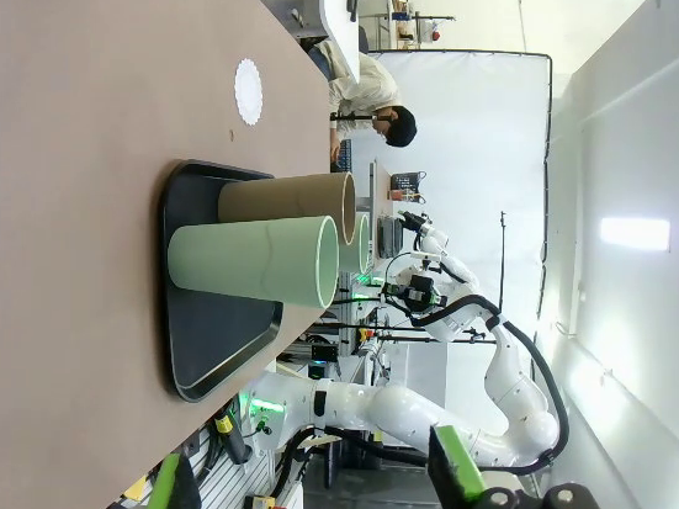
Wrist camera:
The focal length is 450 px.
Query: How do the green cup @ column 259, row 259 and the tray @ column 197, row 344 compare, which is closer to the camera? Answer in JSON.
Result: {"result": "green cup"}
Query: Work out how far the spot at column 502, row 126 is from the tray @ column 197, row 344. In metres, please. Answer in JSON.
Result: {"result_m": 3.26}
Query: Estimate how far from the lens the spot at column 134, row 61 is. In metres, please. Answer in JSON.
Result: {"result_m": 0.34}
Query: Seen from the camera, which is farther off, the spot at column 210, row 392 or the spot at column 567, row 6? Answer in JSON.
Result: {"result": "spot at column 567, row 6"}
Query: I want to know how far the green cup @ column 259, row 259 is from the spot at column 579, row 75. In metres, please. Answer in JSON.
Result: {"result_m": 4.23}
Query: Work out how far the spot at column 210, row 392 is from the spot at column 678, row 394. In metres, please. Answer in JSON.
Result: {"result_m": 2.70}
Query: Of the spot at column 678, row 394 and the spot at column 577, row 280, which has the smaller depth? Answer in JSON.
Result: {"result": "spot at column 678, row 394"}
